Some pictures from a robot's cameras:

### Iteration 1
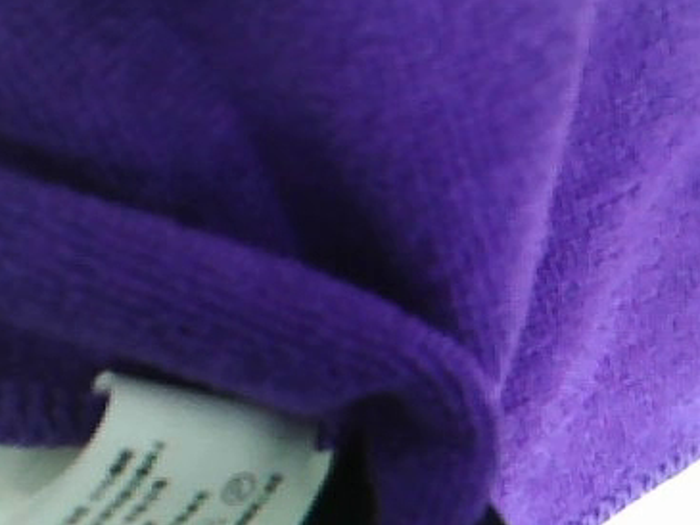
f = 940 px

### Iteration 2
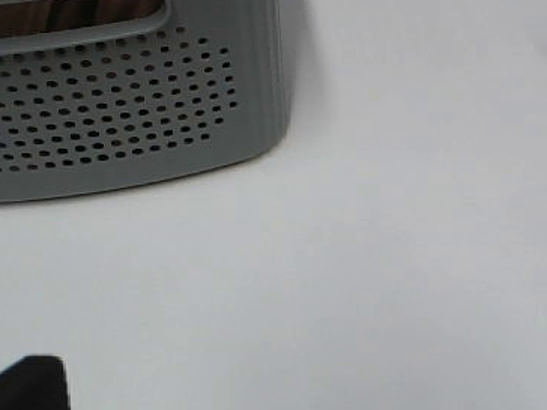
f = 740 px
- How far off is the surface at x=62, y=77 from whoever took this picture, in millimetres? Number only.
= 403
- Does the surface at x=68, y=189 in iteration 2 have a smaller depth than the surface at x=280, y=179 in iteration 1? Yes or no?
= no
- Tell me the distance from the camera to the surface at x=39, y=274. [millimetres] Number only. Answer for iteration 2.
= 449
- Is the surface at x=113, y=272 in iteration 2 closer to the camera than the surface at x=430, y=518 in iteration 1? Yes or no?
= no
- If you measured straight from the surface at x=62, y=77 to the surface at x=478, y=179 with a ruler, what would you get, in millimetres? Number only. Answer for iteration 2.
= 254
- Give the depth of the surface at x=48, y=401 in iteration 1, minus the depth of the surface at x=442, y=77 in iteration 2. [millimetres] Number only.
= -433
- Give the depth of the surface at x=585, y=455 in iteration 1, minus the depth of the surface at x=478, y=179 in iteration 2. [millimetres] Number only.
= -325
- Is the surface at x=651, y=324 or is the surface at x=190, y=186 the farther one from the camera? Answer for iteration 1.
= surface at x=651, y=324
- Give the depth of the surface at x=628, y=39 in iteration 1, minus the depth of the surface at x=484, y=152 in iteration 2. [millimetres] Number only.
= -359
